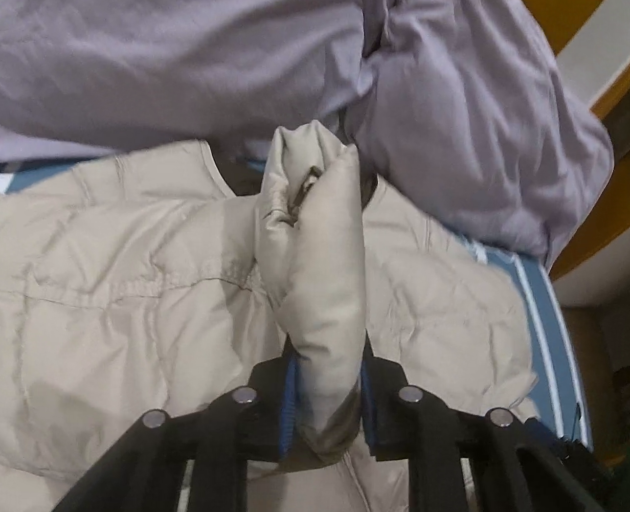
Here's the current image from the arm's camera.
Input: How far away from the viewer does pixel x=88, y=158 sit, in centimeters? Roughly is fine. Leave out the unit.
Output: 25
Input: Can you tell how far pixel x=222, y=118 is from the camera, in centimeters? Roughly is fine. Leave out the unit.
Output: 27
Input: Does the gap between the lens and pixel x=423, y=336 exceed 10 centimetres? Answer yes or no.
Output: yes
